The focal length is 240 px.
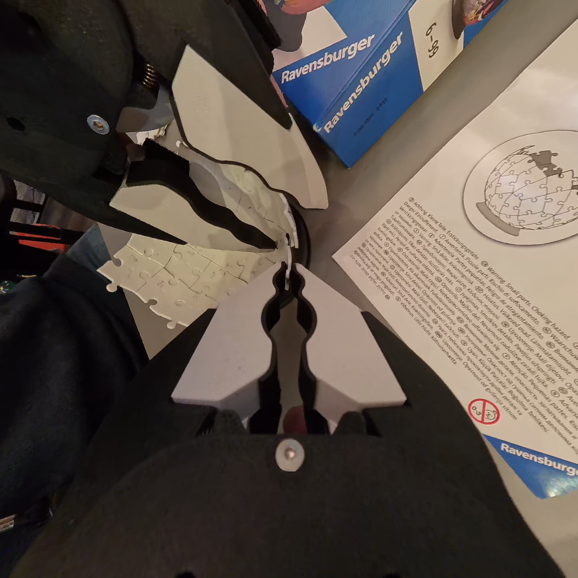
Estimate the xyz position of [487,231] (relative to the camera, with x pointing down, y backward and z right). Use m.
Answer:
(-0.028, -0.116, 0.095)

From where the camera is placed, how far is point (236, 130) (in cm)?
9.2

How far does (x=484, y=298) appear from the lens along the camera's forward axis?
0.385 ft

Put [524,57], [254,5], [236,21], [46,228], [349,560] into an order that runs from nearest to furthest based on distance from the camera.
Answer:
[349,560]
[236,21]
[254,5]
[524,57]
[46,228]

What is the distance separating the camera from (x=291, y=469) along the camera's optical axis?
5.1cm

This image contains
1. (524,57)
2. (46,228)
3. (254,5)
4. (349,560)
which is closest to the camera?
(349,560)

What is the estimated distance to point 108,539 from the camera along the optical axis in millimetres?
39

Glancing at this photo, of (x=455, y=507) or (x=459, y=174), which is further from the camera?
(x=459, y=174)

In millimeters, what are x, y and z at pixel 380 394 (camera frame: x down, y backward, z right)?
(28, -65, 25)

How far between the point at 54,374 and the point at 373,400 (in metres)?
0.304

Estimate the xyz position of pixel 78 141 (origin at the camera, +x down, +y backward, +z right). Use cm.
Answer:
(-5.0, -8.3, -7.2)

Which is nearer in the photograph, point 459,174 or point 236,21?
point 236,21

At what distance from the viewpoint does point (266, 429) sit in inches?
7.12

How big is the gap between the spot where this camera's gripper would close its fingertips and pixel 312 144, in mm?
87

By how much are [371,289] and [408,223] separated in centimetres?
4.2

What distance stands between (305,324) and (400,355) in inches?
1.60

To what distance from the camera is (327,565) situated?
0.122 ft

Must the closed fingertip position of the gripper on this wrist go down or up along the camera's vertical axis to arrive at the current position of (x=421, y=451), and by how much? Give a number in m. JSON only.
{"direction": "down", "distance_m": 0.051}

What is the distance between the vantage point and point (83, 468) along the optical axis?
51 millimetres

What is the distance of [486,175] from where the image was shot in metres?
0.116

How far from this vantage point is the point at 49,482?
0.651 ft

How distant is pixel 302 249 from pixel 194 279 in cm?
8.7

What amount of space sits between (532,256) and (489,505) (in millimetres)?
109

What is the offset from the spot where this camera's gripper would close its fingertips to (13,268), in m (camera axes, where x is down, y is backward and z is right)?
(-0.021, -0.283, -0.495)

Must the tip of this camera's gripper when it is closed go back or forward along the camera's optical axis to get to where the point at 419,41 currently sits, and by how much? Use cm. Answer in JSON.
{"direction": "back", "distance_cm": 4.8}

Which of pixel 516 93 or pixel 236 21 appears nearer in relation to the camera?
pixel 236 21

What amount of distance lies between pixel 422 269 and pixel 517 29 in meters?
0.115
